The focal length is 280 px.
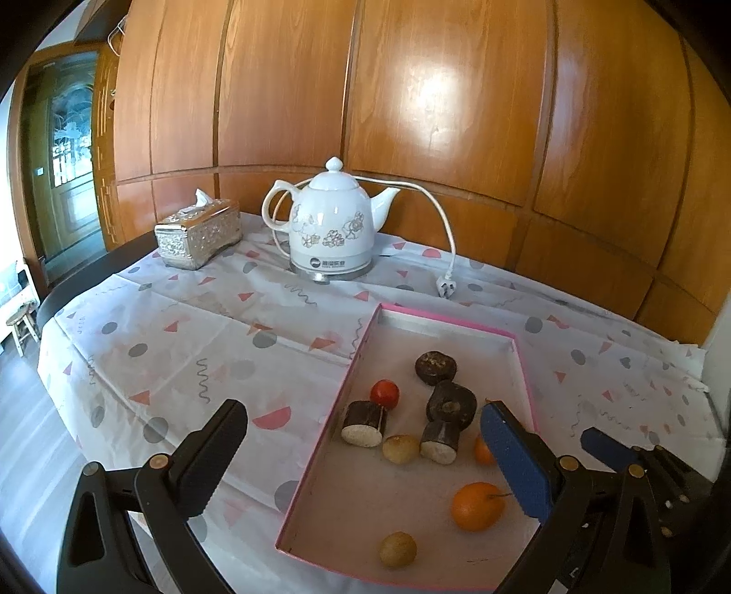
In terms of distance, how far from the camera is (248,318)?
0.35 metres

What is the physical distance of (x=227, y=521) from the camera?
14.9cm

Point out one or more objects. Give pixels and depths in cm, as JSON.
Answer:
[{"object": "cherry tomato", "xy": [384, 394], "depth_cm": 24.1}, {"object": "pink-rimmed tray", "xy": [315, 457], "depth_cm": 18.7}, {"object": "orange", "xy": [478, 505], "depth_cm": 15.2}]

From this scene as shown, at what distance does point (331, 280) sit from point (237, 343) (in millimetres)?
192

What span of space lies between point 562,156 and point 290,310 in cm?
55.1

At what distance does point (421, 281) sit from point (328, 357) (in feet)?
0.79

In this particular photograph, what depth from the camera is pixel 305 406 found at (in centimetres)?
25.3

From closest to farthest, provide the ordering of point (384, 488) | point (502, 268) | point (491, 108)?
point (384, 488), point (491, 108), point (502, 268)

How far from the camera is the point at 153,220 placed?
0.79 m

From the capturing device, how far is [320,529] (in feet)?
0.52

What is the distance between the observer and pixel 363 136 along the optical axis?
0.47m

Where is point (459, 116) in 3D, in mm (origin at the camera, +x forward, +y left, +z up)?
(391, -177, 367)

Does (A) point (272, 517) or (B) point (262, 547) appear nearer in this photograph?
(B) point (262, 547)

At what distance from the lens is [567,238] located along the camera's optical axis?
1.430 ft

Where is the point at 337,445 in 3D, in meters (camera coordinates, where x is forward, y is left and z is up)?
(0.219, 0.021, -0.107)

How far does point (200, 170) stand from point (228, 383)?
689 millimetres

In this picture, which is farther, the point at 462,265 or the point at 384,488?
the point at 462,265

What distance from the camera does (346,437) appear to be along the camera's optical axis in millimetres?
209
